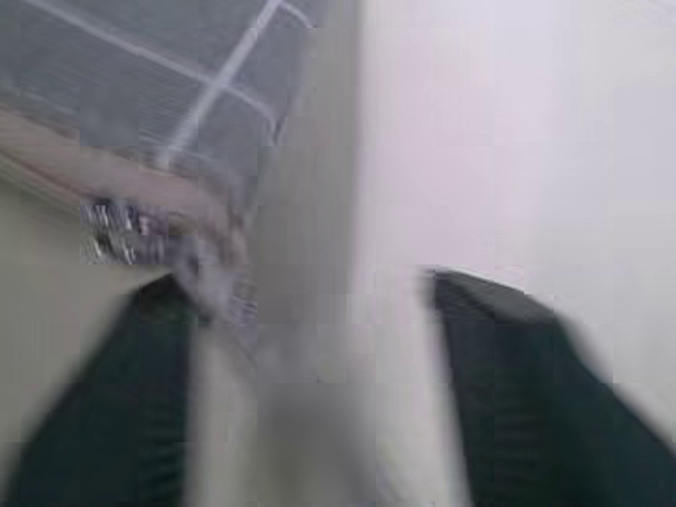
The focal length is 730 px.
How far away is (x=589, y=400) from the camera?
72 mm

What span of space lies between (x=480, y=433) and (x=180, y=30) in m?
0.08

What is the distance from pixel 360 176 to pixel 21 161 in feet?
0.28

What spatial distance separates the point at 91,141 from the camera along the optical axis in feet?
0.29

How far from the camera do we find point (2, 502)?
5.9 cm

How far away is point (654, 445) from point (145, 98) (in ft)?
0.24

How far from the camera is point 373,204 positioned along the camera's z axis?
16.1 centimetres

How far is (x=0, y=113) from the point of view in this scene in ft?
0.29

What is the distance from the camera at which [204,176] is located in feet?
0.30

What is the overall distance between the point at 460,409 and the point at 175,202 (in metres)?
0.04

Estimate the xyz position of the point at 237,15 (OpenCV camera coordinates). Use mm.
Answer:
(-19, -44, 134)

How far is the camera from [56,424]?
0.07 metres

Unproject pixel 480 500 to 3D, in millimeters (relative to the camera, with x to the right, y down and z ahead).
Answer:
(14, 25, 78)

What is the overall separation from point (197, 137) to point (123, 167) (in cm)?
1.2

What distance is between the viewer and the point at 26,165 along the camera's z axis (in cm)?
9.3

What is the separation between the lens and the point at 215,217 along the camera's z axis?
91 mm

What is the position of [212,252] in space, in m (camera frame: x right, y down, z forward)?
(-0.016, 0.000, 0.091)
